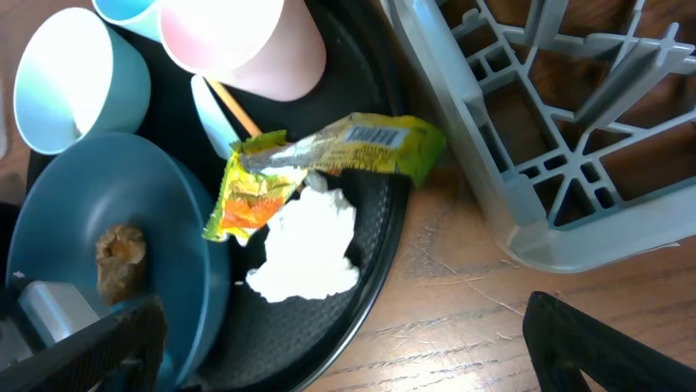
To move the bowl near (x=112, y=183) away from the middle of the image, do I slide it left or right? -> Left.
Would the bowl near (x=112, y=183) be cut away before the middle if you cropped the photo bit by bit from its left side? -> Yes.
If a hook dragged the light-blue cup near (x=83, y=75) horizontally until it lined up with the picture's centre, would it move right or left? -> Right.
